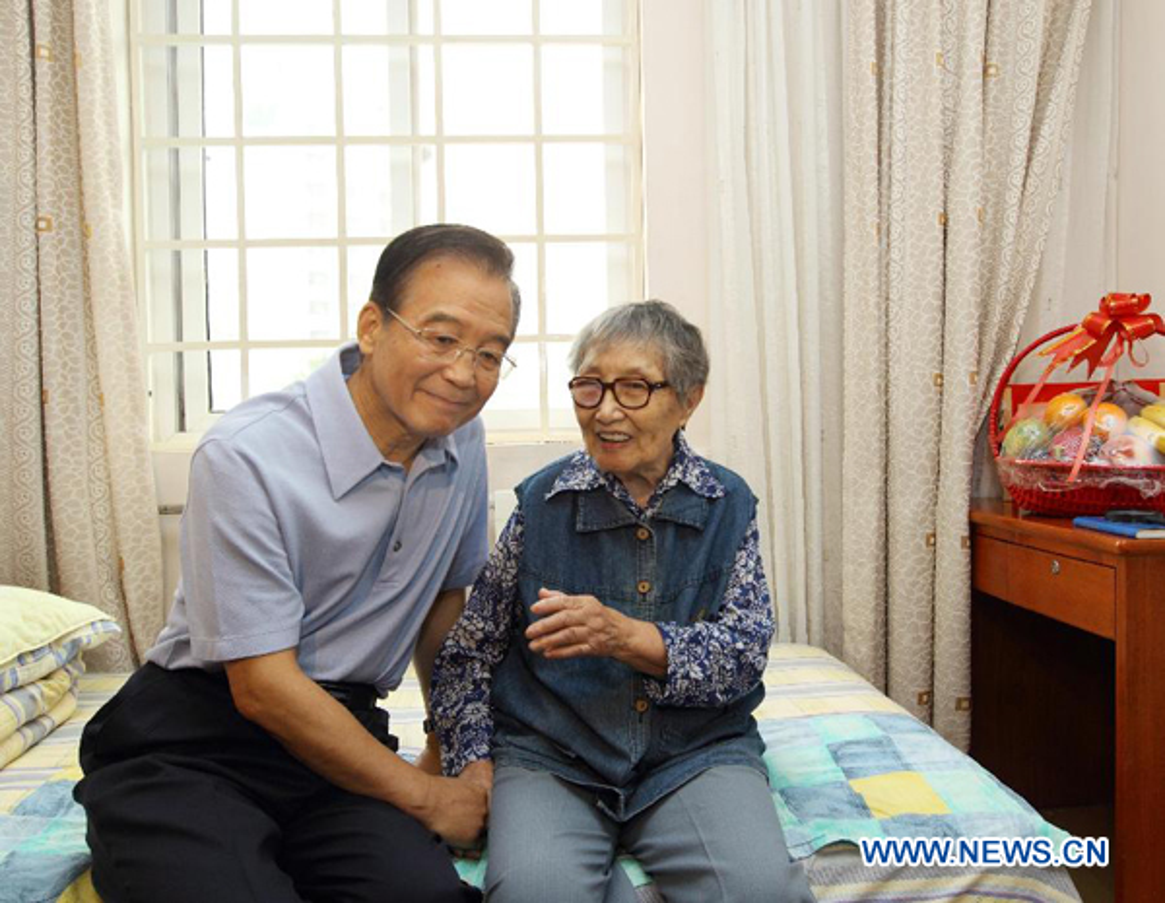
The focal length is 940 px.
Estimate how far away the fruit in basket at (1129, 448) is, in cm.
187.7
